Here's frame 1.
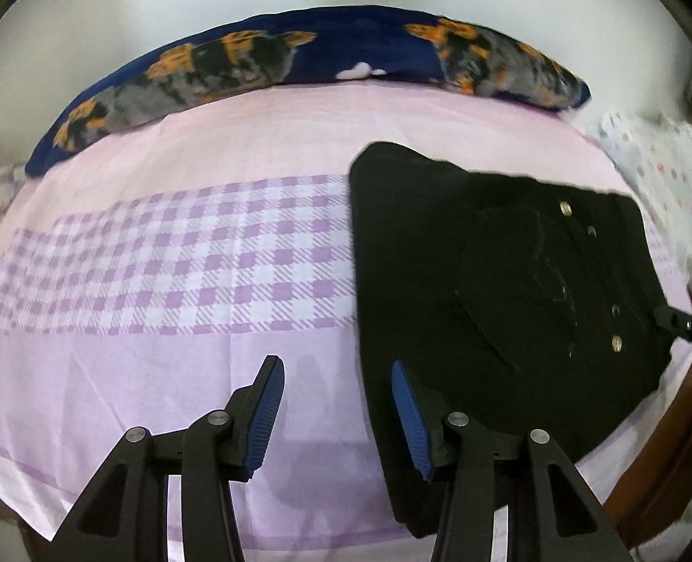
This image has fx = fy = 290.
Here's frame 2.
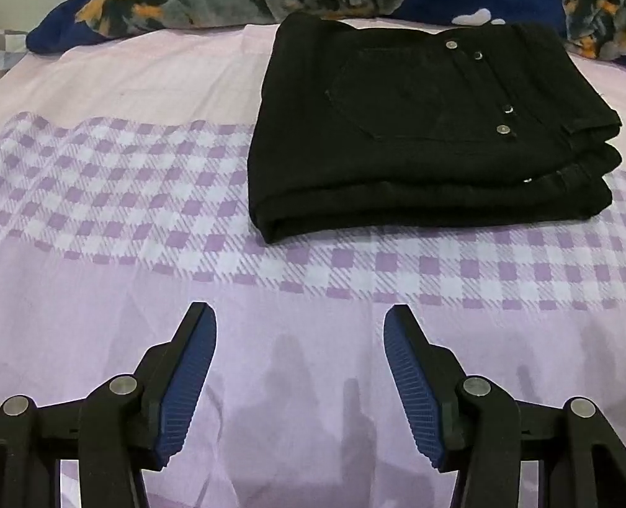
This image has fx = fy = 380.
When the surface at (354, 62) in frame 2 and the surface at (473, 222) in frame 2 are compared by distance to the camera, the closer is the surface at (473, 222) in frame 2.
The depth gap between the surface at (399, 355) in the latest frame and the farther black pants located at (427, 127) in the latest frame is 15.5 cm.
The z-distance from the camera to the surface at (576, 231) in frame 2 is 23.5 cm.
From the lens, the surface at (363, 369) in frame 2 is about 19.9 cm away.
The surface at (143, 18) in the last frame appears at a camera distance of 36.7 cm.
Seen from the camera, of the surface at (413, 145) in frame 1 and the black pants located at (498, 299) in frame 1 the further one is the surface at (413, 145) in frame 1.
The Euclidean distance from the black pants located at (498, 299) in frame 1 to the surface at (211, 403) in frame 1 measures 17.3 cm.
